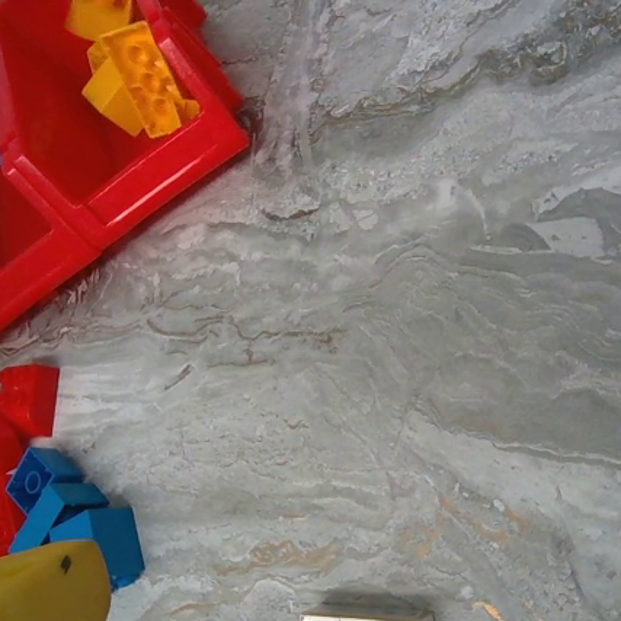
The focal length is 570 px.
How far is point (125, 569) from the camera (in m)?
0.31
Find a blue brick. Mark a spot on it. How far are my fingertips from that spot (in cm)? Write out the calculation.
Where the fingertips would meet: at (386, 564), depth ≈ 9.3 cm
Blue brick: at (44, 466), depth ≈ 34.7 cm
Ahead = object depth − fingertip depth = 34.7 − 9.3 = 25.4 cm
Right of the fingertips ≈ -20.8 cm
Down from the fingertips ≈ 3.6 cm
Total distance = √(ahead² + right² + down²) = √(25.4² + (-20.8)² + 3.6²) = 33.0 cm
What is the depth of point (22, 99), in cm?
34.8
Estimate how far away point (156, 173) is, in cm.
33.3
